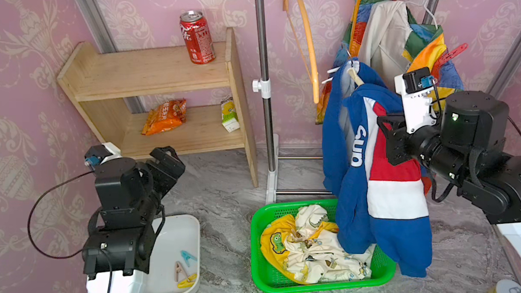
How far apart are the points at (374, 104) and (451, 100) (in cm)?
20.1
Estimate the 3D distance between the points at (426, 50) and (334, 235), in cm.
50.1
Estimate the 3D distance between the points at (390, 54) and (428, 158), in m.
0.42
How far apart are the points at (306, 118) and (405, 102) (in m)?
0.69
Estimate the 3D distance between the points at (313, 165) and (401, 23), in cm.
57.7
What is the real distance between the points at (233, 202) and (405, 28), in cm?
70.8
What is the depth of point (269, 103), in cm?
86.7
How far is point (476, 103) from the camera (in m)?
0.40
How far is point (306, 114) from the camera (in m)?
1.15
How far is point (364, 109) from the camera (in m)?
0.64
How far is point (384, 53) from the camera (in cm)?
80.7
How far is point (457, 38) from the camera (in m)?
0.93
